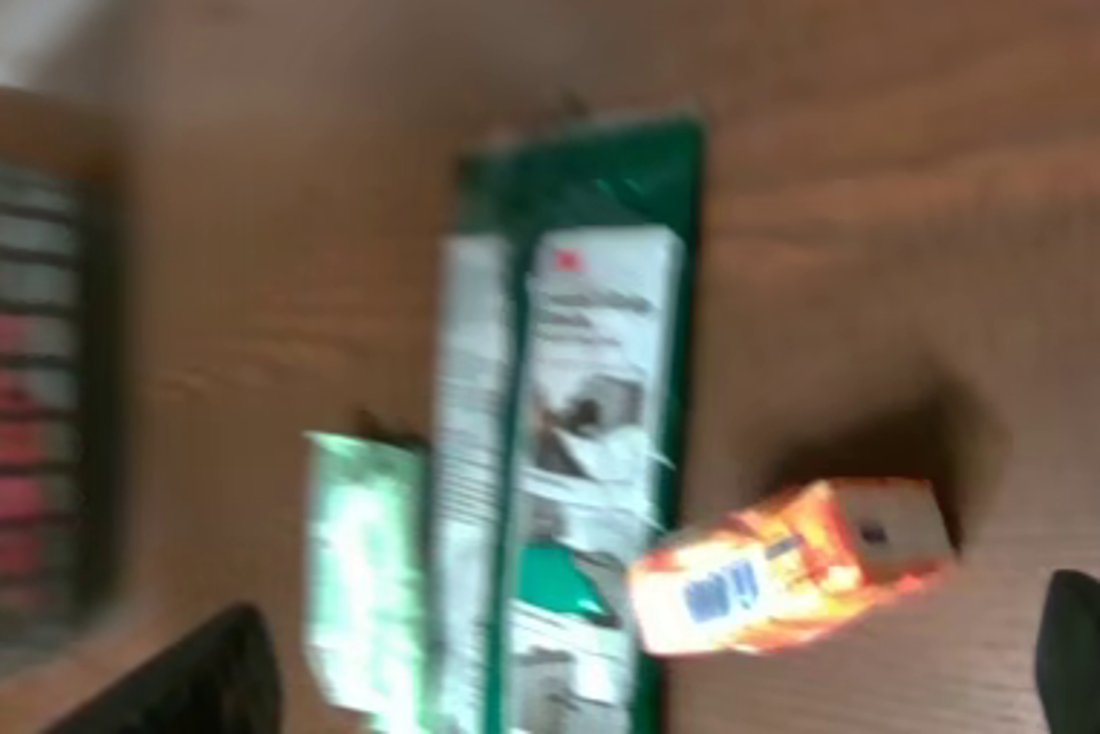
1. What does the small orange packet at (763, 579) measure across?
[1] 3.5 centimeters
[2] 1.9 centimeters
[1] 3.5 centimeters
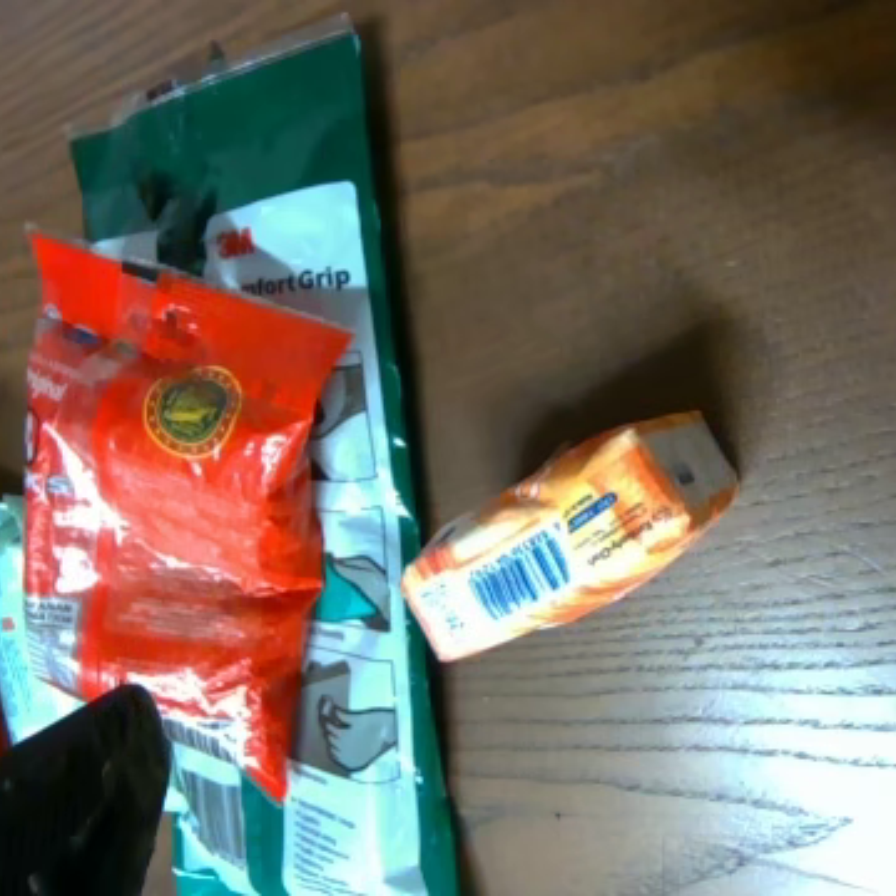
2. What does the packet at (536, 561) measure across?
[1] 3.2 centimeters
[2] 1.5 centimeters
[1] 3.2 centimeters
